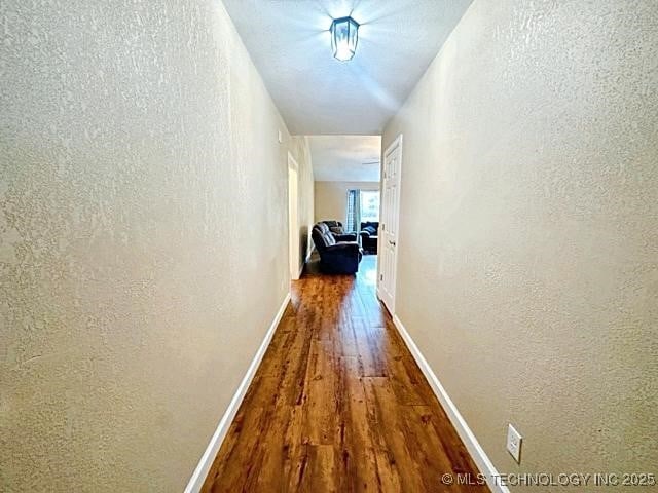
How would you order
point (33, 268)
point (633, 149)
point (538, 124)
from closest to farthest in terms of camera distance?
point (33, 268) → point (633, 149) → point (538, 124)

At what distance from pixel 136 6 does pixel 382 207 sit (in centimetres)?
332

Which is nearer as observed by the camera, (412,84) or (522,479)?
(522,479)

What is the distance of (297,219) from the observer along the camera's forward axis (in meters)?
5.45

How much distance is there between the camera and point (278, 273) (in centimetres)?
319

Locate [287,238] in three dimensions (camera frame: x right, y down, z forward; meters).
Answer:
(-0.53, -0.10, 3.78)

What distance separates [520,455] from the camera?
1.10 meters

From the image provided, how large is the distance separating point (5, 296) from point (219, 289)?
3.24ft

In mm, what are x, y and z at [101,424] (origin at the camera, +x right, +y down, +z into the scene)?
(-575, 450, 749)

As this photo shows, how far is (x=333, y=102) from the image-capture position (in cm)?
286

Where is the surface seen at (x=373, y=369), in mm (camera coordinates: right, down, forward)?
(342, 940, 2271)

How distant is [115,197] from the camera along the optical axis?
0.78m

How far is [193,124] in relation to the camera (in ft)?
4.02

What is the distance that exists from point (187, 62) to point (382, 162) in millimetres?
3117

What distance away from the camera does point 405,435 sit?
160 centimetres

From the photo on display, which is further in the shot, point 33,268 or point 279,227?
point 279,227

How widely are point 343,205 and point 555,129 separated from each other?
28.2ft

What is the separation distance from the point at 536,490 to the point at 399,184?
8.19 ft

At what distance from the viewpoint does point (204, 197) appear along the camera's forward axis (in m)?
1.32

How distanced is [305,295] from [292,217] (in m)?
1.61

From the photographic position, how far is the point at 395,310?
3.13 m

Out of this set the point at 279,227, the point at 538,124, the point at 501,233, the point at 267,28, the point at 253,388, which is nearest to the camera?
the point at 538,124

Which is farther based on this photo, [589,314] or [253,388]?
[253,388]
